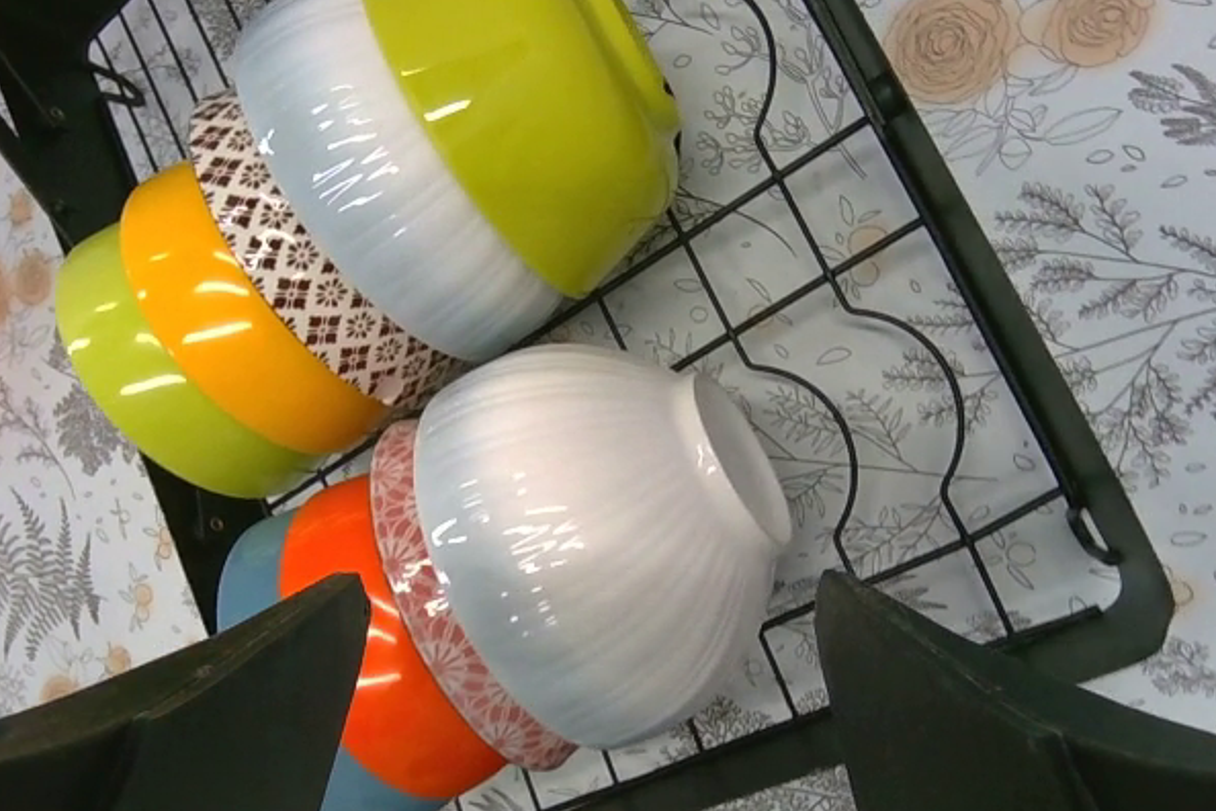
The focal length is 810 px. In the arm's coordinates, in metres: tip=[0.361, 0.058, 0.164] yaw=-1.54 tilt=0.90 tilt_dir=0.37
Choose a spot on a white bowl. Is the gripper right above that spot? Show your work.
White bowl: pixel (606, 523)
Spot straight below the gripper: (656, 564)
Offset right in the image ≈ -0.011 m
Offset up in the image ≈ 0.009 m
Image right, in the arm's axes = (cos(yaw), sin(yaw)) = (cos(-1.54), sin(-1.54)) = (0.031, -1.000)
Image up, in the arm's axes = (-sin(yaw), cos(yaw)) = (1.000, 0.031)
Move = offset right * image right + offset up * image up = -0.011 * (0.031, -1.000) + 0.009 * (1.000, 0.031) = (0.009, 0.011) m
New position = tip + move = (0.361, 0.058) + (0.009, 0.011) = (0.370, 0.069) m
Length of the move = sqrt(0.009^2 + 0.011^2) = 0.014 m
Lined up (within 0.02 m)? 0.014 < 0.02, so yes
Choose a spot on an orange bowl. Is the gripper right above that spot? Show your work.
Orange bowl: pixel (201, 304)
Spot straight below the gripper: (656, 564)
Offset right in the image ≈ -0.137 m
Offset up in the image ≈ 0.067 m
Image right, in the arm's axes = (cos(yaw), sin(yaw)) = (cos(-1.54), sin(-1.54)) = (0.031, -1.000)
Image up, in the arm's axes = (-sin(yaw), cos(yaw)) = (1.000, 0.031)
Move = offset right * image right + offset up * image up = -0.137 * (0.031, -1.000) + 0.067 * (1.000, 0.031) = (0.063, 0.139) m
New position = tip + move = (0.361, 0.058) + (0.063, 0.139) = (0.424, 0.197) m
Length of the move = sqrt(0.063^2 + 0.139^2) = 0.153 m
Lined up (within 0.02 m)? 0.153 >= 0.02, so no
